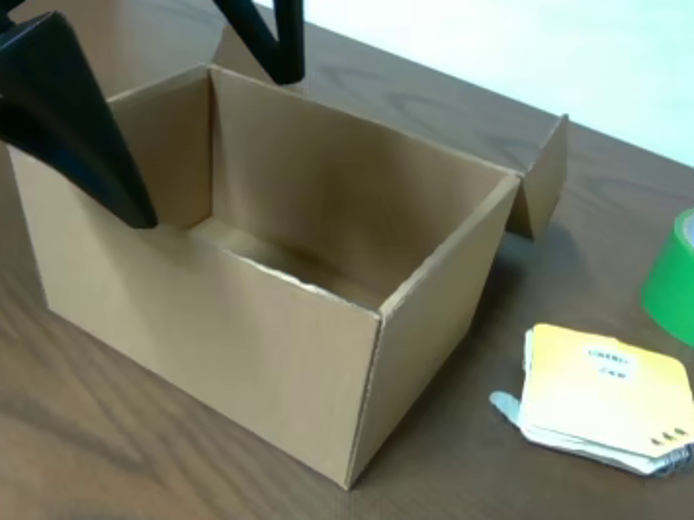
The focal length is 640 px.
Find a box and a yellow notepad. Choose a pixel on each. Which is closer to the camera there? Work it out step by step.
Box: at (288, 300), depth ≈ 23.5 cm
Yellow notepad: at (605, 407), depth ≈ 30.0 cm
Comparison: 23.5 < 30.0
Answer: box
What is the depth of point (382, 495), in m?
0.277
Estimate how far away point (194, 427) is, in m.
0.295
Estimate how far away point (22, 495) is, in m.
0.261
